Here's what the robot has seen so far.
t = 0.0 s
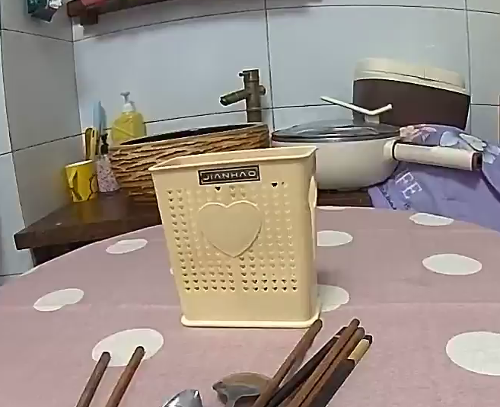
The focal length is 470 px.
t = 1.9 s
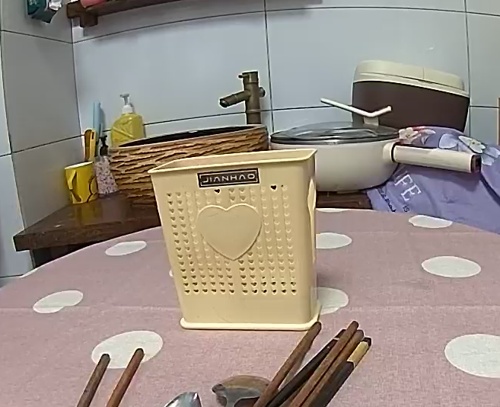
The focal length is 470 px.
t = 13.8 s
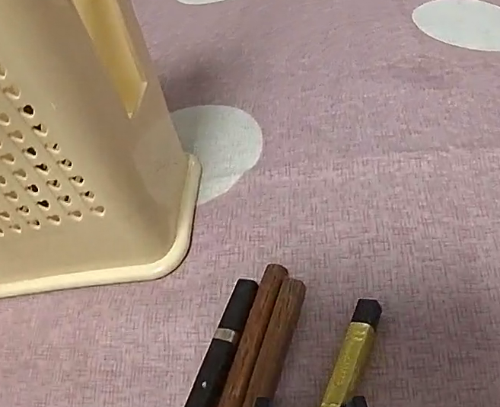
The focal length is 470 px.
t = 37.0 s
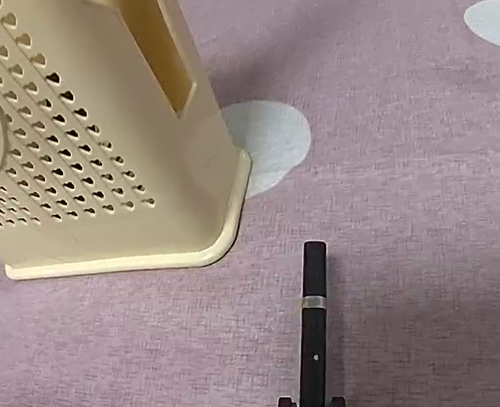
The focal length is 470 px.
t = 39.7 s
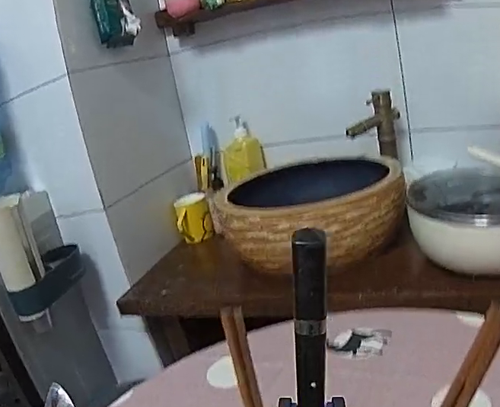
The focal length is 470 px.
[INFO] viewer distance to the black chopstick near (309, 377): 11.8 centimeters
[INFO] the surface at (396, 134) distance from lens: 103.9 centimeters
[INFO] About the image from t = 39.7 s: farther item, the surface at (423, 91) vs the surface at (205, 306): the surface at (423, 91)
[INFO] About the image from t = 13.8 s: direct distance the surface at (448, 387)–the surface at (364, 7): 23.6 centimeters
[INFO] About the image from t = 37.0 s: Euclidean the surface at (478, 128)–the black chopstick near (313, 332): 11.9 centimeters
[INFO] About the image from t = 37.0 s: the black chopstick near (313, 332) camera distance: 13.3 centimeters
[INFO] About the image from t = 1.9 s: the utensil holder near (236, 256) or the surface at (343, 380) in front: the surface at (343, 380)
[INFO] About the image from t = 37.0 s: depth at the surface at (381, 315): 14.6 centimeters
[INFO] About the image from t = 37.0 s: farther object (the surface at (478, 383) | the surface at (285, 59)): the surface at (285, 59)
